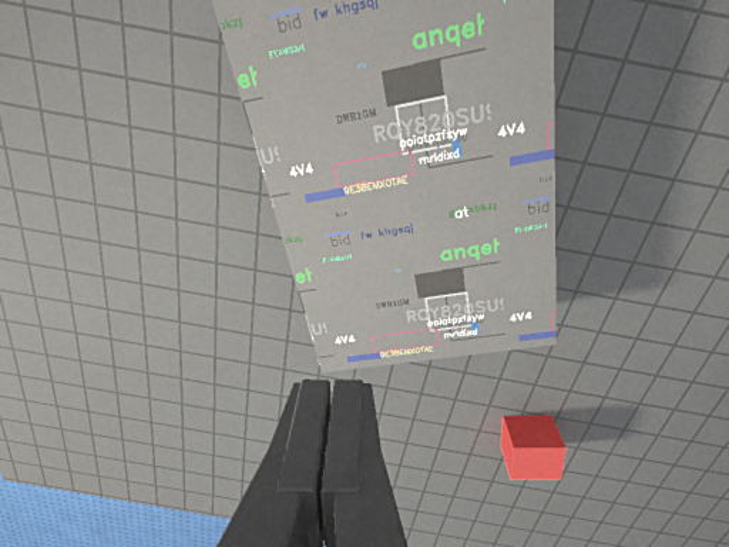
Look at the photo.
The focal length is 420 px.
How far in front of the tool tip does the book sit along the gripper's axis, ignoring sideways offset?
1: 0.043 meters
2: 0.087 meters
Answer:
2
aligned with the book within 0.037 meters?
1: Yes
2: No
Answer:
2
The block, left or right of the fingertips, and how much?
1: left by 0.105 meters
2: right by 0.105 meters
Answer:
2
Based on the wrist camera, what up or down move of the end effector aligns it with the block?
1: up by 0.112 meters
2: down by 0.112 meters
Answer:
2
